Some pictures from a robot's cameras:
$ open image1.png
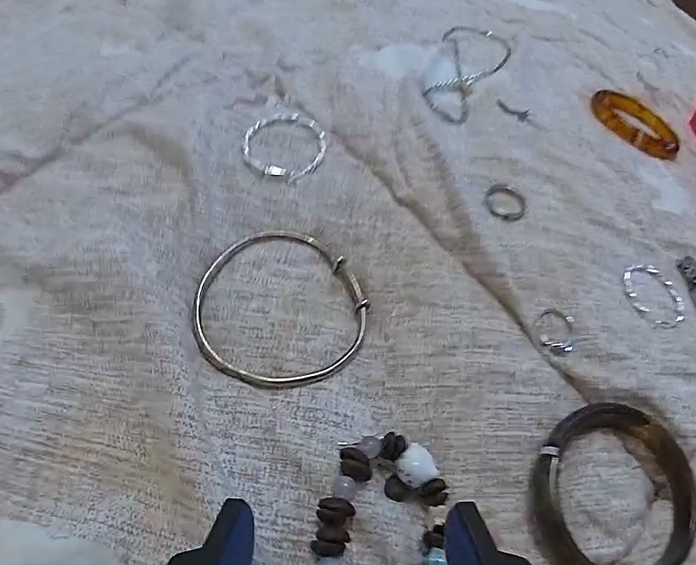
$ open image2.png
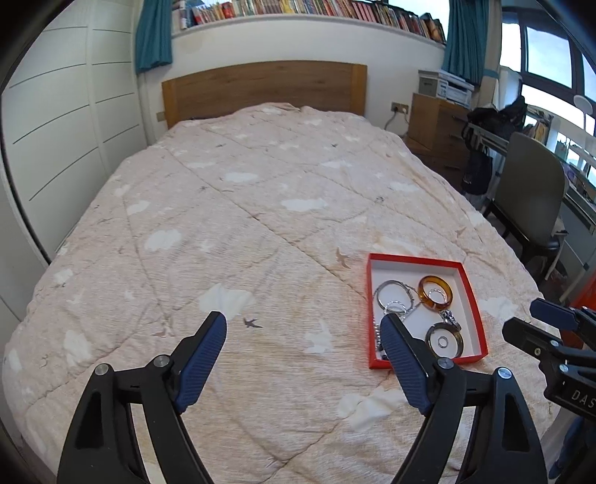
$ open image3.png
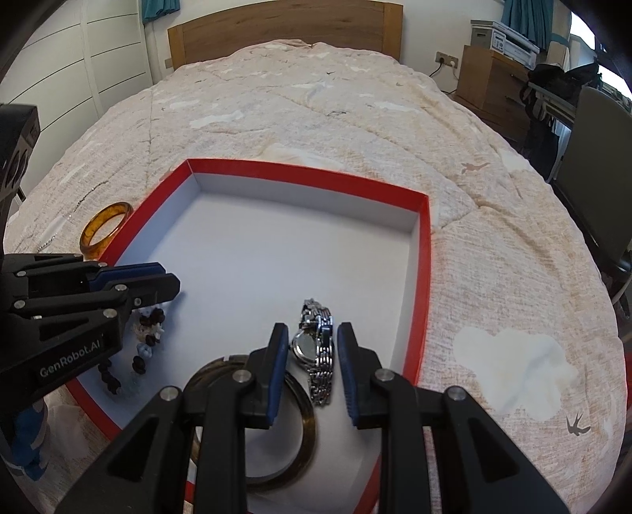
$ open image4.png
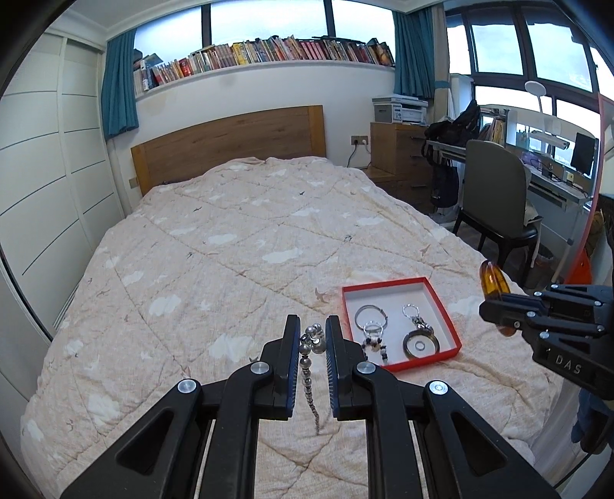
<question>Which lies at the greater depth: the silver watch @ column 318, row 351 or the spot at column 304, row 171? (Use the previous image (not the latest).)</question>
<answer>Of the silver watch @ column 318, row 351 and the spot at column 304, row 171, the one farther from the camera is the spot at column 304, row 171.</answer>
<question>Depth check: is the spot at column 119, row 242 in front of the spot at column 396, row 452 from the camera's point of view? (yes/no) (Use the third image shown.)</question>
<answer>no</answer>
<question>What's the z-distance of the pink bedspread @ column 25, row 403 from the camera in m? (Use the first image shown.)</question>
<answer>The camera sees the pink bedspread @ column 25, row 403 at a depth of 0.143 metres.</answer>
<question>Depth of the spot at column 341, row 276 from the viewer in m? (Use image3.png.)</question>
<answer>The spot at column 341, row 276 lies at roughly 0.155 metres from the camera.</answer>
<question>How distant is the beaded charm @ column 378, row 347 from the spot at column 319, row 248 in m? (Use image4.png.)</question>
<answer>Taking depth into account, the spot at column 319, row 248 and the beaded charm @ column 378, row 347 are 0.383 metres apart.</answer>
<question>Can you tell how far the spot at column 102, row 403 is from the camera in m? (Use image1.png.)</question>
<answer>From where the picture was taken, the spot at column 102, row 403 is about 0.148 metres away.</answer>
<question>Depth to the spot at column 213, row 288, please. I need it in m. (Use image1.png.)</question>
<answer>The distance from the camera to the spot at column 213, row 288 comes out to 0.186 metres.</answer>
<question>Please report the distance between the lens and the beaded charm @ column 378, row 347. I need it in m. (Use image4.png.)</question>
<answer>Along the camera's viewing axis, the beaded charm @ column 378, row 347 is 0.420 metres out.</answer>
